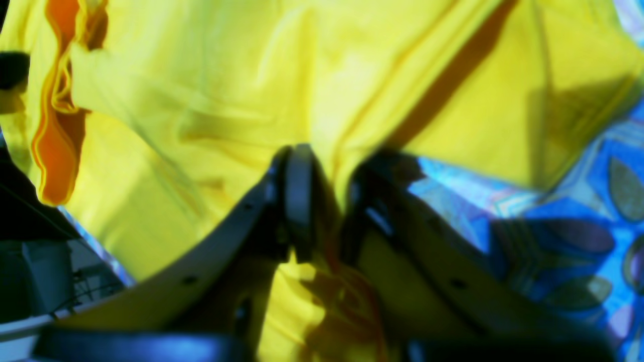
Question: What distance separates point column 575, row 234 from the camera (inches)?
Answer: 3.1 in

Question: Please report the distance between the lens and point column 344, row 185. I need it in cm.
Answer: 9.4 cm

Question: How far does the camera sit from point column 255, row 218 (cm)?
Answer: 7.7 cm

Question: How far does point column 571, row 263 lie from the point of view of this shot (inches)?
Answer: 3.1 in

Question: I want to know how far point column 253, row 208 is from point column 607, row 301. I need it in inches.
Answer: 4.1 in

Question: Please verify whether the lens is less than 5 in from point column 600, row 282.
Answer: yes

